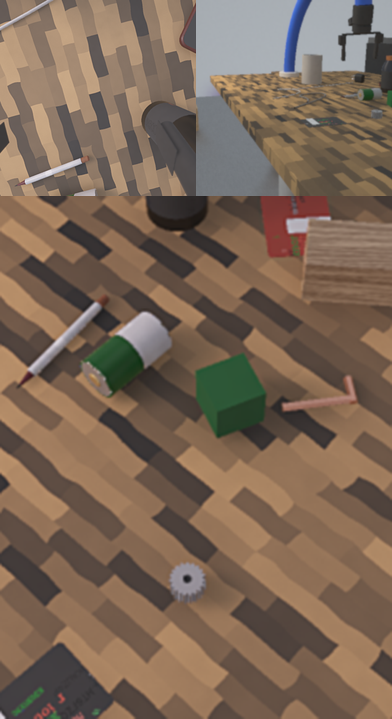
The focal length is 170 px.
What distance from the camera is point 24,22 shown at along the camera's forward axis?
19.9cm

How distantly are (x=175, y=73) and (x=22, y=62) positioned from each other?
0.189 metres

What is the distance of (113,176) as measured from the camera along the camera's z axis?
0.773 feet

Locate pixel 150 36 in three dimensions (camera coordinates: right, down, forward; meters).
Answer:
(0.065, -0.076, 0.206)

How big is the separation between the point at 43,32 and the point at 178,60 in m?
0.169

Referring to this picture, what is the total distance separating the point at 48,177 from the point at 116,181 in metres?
0.093

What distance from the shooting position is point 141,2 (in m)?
0.199

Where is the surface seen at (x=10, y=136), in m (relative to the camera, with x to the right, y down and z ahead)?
(-0.111, 0.048, 0.220)

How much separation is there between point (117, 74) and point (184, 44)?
8.9 centimetres

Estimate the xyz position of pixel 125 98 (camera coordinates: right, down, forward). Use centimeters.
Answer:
(3.6, 0.0, 21.8)

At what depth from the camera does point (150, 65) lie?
21.2 cm

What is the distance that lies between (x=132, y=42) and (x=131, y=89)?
0.059m

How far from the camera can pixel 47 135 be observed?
222 mm

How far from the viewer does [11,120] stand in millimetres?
217

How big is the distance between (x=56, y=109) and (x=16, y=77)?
6.0 cm

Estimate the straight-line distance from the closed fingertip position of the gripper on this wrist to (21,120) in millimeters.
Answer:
135

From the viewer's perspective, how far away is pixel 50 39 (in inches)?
7.99

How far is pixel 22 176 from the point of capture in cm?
23.0

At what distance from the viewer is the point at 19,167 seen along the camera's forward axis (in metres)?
0.228
